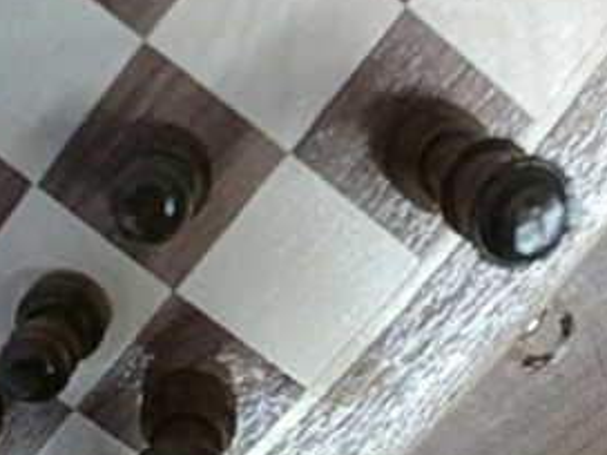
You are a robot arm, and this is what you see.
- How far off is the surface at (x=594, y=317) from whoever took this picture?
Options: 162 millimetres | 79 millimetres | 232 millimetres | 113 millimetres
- 162 millimetres
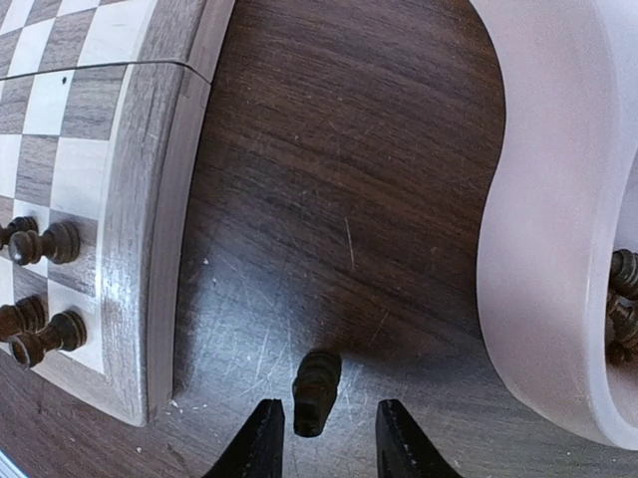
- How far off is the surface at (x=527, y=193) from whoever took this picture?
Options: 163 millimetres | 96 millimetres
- 96 millimetres
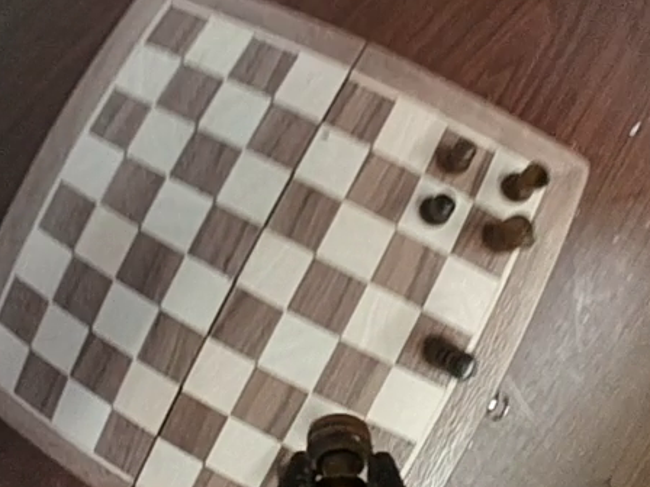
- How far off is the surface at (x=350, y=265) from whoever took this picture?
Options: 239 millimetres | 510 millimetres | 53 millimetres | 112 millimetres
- 239 millimetres
